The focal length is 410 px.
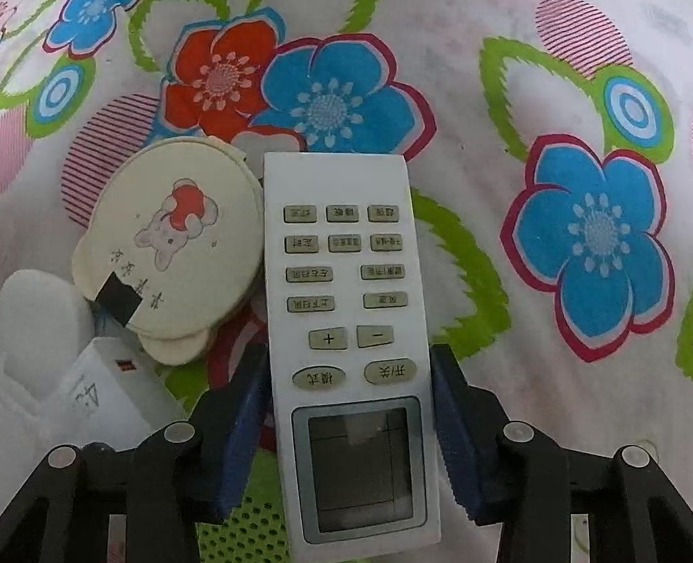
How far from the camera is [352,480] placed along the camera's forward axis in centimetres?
9.8

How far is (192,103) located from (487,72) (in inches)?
4.83

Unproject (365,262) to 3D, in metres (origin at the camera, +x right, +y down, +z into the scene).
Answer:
(0.005, -0.005, 0.111)

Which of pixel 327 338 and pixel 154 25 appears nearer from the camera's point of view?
pixel 327 338

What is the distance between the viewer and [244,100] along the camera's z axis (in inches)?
5.78

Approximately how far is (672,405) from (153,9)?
1.004 feet

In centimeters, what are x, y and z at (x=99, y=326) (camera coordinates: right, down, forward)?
(-9.7, 1.9, 13.8)

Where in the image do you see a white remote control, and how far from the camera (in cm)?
[348,328], 10.7 cm

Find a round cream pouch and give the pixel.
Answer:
(173, 243)

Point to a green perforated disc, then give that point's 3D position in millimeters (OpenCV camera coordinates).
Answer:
[271, 560], at (-26, 98, 116)

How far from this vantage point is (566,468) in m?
0.064

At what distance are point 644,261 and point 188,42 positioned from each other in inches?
8.60

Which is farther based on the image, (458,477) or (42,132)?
(42,132)

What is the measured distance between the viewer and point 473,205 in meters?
0.135

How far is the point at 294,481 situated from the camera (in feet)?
0.316

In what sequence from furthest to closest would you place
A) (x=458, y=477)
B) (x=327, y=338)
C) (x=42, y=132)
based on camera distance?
(x=42, y=132) > (x=327, y=338) > (x=458, y=477)

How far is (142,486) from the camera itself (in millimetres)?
60

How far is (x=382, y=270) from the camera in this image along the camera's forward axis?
11.1 cm

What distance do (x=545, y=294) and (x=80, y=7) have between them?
29.5 centimetres

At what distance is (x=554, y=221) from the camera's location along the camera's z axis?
0.132m
